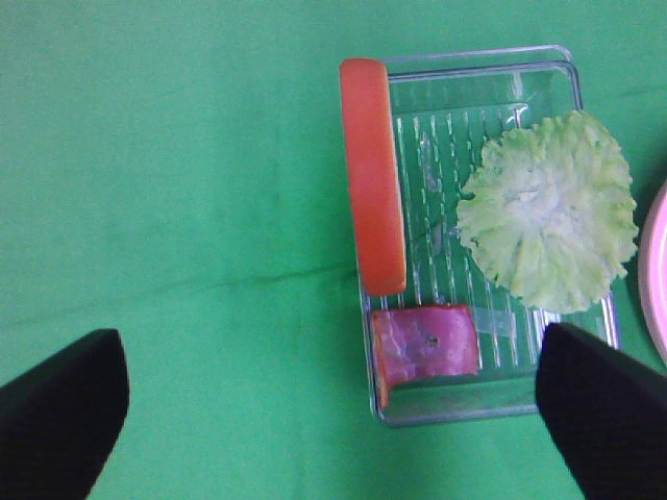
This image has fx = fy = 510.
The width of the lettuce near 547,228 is 0.098 metres.
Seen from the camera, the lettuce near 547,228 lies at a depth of 0.308 metres.
